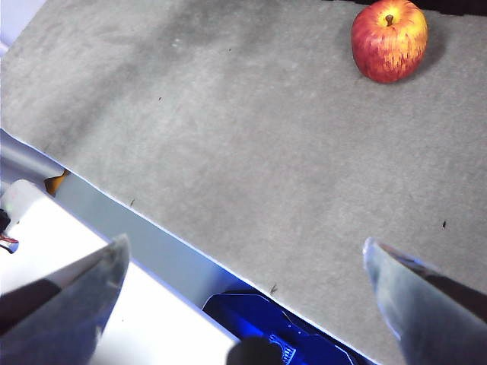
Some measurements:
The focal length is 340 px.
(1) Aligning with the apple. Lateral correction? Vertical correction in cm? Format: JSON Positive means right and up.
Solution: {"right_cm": 12.8, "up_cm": 8.7}
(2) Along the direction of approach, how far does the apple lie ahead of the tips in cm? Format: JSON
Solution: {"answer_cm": 22.6}
